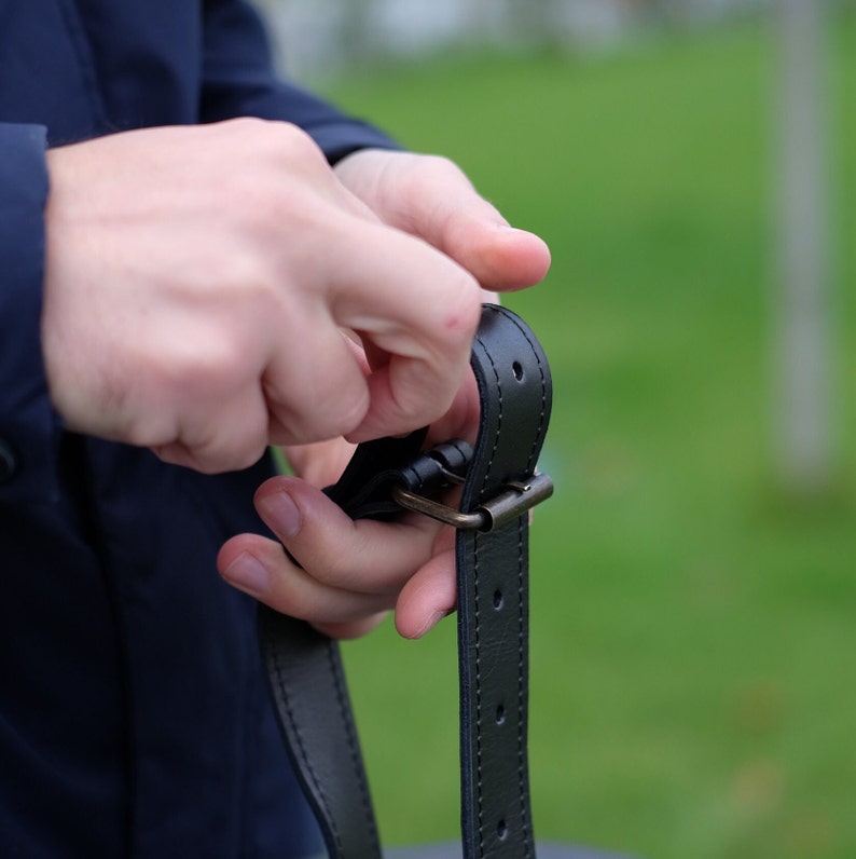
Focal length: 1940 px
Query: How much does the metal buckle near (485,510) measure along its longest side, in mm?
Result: Approximately 41mm.
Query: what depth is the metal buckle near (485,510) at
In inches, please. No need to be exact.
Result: 20in, roughly.
